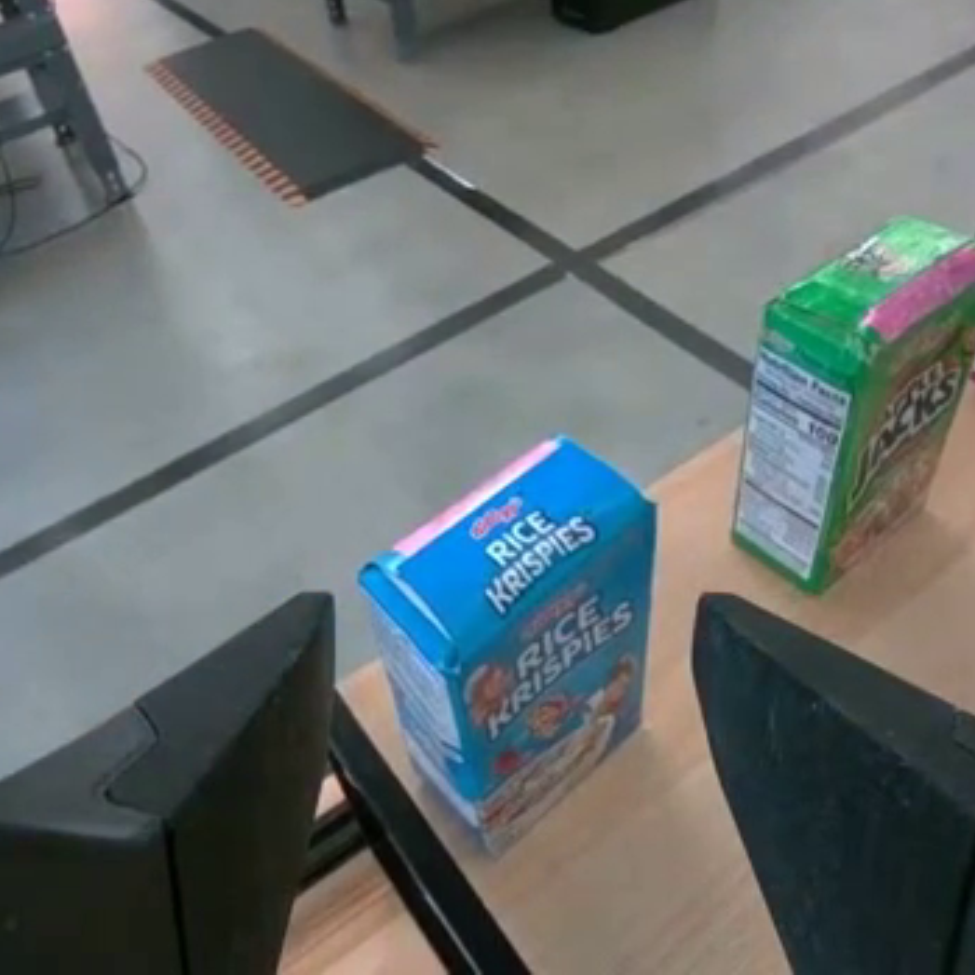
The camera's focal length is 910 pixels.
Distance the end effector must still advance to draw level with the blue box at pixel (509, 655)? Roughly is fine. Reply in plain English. The axial distance from the jaws to the blue box is 106 millimeters.
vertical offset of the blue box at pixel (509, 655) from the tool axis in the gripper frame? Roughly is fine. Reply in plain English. The up/down move of the end effector in its own frame that lines it up with the blue box at pixel (509, 655) is 65 millimeters down.
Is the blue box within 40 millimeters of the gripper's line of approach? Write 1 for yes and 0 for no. 0
